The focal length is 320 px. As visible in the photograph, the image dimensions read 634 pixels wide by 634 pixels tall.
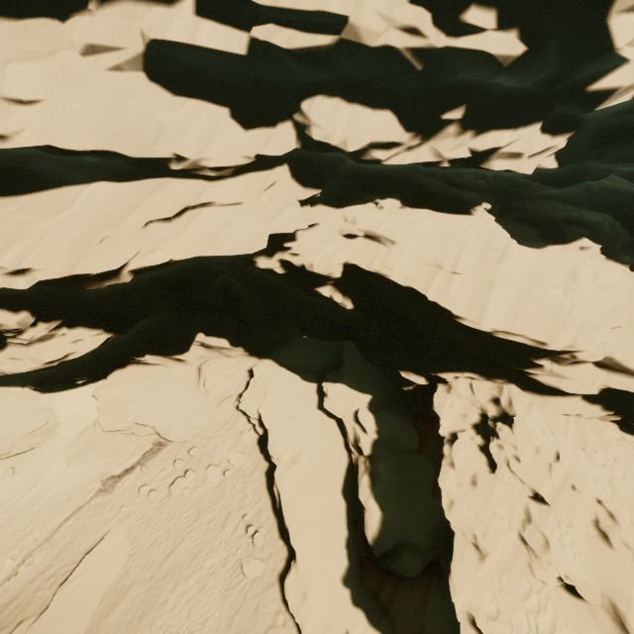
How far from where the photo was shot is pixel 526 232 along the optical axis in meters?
13.3

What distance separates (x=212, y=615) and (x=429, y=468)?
987cm

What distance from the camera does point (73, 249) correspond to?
27.6 feet

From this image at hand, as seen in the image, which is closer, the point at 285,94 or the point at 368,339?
the point at 285,94

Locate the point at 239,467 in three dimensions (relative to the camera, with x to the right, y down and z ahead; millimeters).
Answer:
(-3940, 7605, 16062)

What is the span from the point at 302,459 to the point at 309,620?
18.9ft

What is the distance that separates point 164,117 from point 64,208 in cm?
389

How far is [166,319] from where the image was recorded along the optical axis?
19688mm

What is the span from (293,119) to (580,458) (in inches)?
551

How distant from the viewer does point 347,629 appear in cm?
1045

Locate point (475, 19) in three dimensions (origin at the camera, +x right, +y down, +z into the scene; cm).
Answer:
(380, -715, 762)

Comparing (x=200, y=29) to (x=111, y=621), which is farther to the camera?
(x=111, y=621)

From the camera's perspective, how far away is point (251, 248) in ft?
30.0

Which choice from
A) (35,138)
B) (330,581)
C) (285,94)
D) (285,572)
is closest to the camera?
(35,138)

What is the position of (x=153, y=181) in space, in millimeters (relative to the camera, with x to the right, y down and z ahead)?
(-5034, -4152, 9734)

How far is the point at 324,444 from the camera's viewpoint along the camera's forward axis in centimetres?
1589

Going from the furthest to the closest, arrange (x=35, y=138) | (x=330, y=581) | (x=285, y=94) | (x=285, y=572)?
(x=285, y=572)
(x=330, y=581)
(x=285, y=94)
(x=35, y=138)

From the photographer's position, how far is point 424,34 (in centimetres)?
789

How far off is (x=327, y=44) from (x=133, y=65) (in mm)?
5283

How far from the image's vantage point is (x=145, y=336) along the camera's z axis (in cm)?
1931

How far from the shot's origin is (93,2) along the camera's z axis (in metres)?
7.77

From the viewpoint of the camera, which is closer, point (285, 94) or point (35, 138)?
point (35, 138)

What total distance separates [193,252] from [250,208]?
2.40 metres
